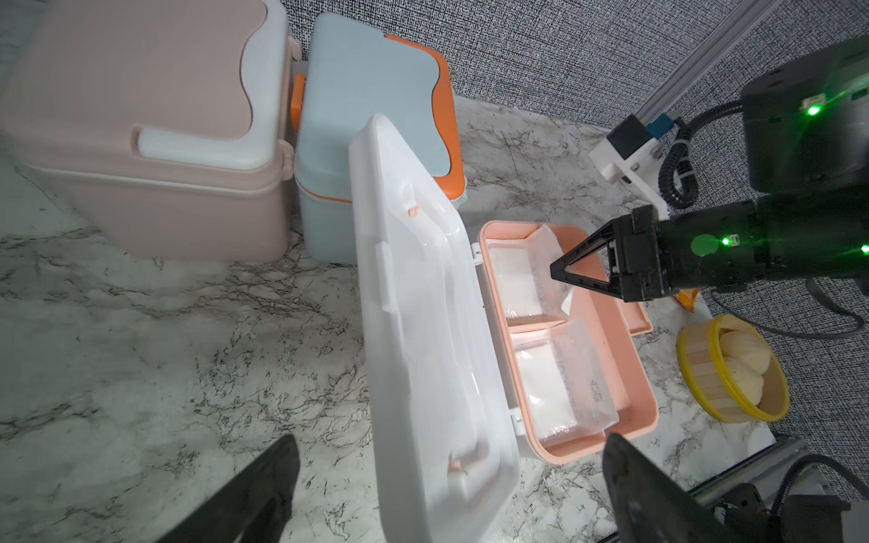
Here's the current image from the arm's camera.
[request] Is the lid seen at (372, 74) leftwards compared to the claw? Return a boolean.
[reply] true
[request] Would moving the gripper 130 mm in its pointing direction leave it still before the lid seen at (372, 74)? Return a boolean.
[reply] true
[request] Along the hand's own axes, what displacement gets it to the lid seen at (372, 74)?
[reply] left: 70 mm, up: 120 mm, forward: 288 mm
